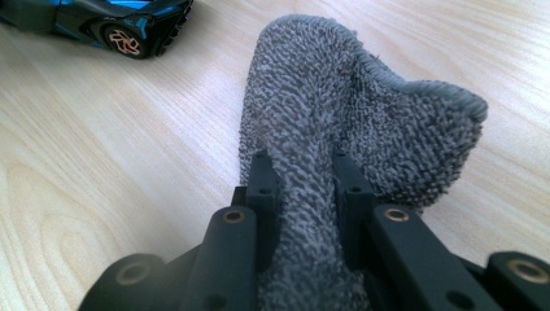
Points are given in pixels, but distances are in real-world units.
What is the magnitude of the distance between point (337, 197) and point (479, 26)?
15.6cm

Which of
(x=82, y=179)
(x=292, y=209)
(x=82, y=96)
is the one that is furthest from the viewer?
(x=82, y=96)

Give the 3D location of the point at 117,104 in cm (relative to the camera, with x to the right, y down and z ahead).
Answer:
(-8.4, -2.7, 15.0)

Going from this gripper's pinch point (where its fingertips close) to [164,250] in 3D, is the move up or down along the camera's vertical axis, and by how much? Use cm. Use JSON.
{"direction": "down", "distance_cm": 3.2}

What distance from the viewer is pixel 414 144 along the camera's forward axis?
84mm

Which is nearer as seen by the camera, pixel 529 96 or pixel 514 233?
pixel 514 233

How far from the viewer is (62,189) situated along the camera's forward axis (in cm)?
12.9

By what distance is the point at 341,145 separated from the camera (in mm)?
97

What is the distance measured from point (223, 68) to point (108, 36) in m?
0.066

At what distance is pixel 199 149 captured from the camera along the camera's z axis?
0.135 meters

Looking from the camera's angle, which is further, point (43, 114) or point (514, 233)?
point (43, 114)

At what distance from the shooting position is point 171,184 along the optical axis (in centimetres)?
12.7

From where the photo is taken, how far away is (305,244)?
0.071 metres

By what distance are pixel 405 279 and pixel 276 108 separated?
0.061 m

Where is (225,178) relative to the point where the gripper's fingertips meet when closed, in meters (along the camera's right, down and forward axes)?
(-0.031, 0.004, 0.015)

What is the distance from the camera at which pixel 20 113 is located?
15.2cm

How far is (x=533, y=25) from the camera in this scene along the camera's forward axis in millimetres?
158

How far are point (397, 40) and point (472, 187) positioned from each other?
0.089 meters

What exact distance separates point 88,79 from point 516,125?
0.224 metres

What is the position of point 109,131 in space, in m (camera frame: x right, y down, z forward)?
(-0.084, -0.012, 0.143)

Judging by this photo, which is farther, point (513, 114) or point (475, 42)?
point (475, 42)

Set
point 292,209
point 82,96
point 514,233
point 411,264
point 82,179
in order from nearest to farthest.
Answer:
point 411,264 → point 292,209 → point 514,233 → point 82,179 → point 82,96

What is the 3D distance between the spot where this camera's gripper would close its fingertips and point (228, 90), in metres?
0.065

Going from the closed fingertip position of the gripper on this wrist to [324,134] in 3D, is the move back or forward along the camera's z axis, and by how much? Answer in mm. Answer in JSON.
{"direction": "back", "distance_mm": 23}

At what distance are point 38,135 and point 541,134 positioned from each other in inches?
9.64

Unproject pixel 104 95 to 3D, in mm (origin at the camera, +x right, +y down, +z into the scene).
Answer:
(-93, -33, 154)

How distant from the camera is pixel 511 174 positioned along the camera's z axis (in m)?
0.121
